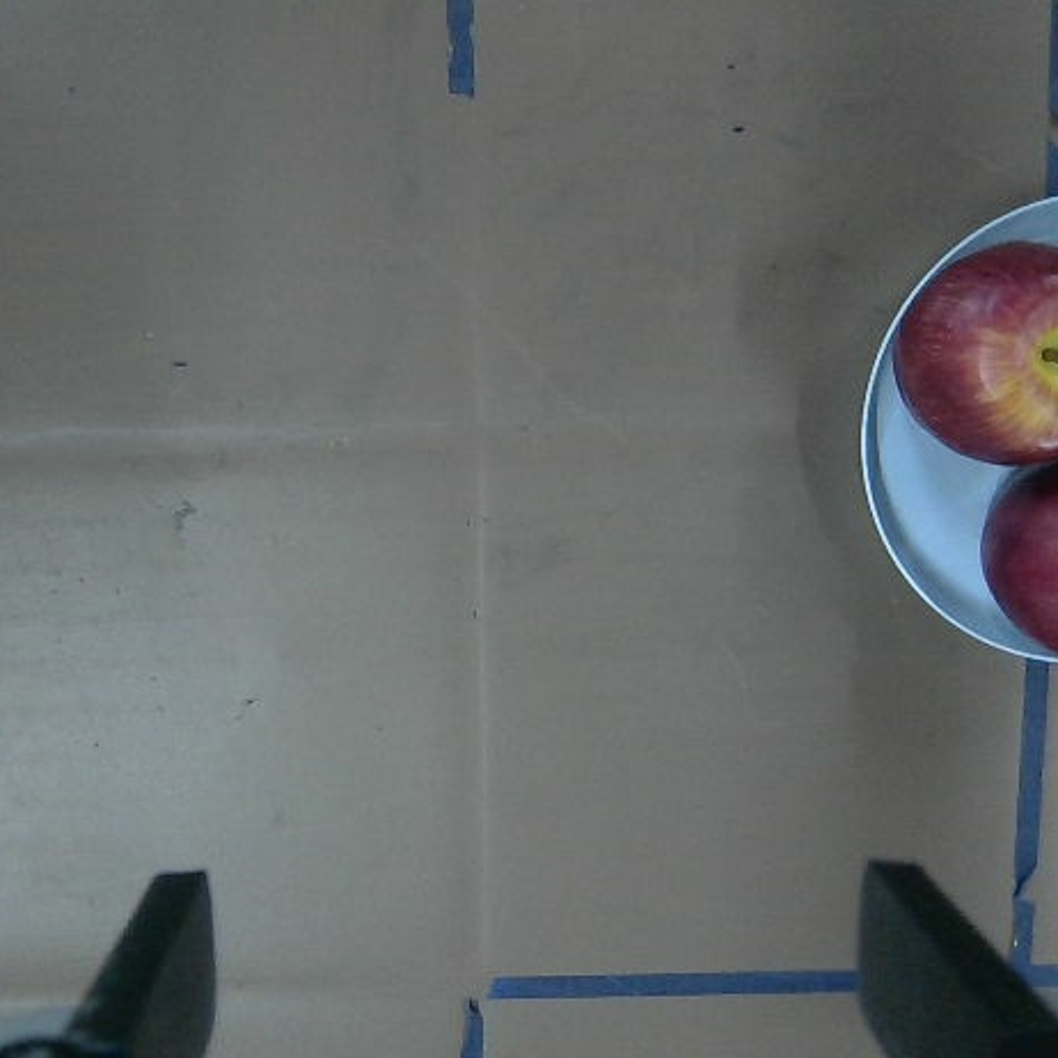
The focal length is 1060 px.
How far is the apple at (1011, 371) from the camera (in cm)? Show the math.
Real size ~ 7.6 cm
Edges: (983, 458), (1054, 245)
Apparent size = sqrt((1054 - 983)**2 + (458 - 245)**2) = 225 px
Distance from the camera = focal length * real size / apparent size = 1060 * 7.6 / 225 = 35.8 cm
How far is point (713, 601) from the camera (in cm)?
43.8
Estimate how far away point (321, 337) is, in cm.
42.5
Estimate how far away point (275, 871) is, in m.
0.452
